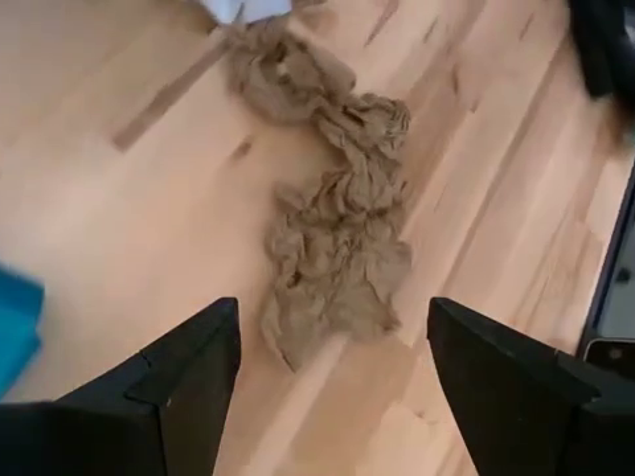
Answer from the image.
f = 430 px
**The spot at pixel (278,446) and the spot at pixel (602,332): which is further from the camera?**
spot at pixel (602,332)

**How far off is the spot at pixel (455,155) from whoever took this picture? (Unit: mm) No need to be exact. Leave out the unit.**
355

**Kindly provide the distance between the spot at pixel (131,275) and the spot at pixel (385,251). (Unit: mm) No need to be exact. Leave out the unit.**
155

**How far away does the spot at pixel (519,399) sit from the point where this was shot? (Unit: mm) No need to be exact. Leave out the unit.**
71

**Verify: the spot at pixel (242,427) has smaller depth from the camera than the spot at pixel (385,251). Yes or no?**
yes

